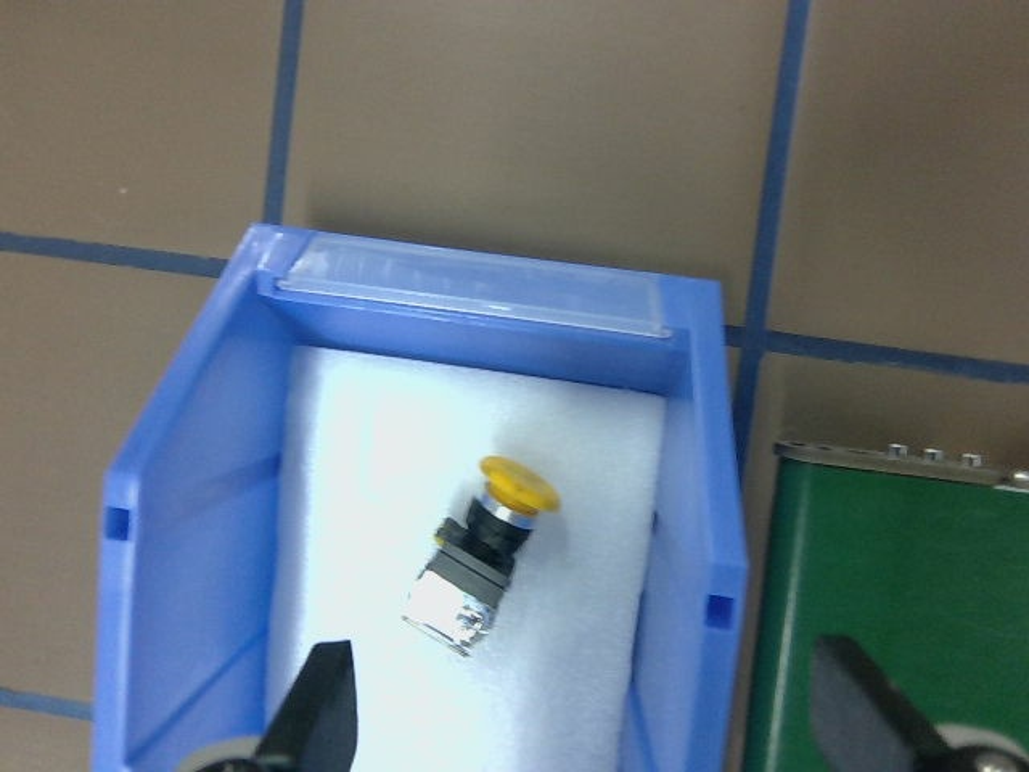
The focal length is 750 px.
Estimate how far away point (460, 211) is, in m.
0.362
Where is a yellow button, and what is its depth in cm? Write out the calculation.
Pixel: (516, 486)
Opposite edges: (481, 469), (559, 508)
Apparent size = √((559 − 481)² + (508 − 469)²) = 87 px
True size ≈ 3.6 cm
Depth = focal length × true size / apparent size = 750 × 3.6 / 87 = 31.0 cm
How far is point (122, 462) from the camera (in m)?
0.242
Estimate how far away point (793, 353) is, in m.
0.355
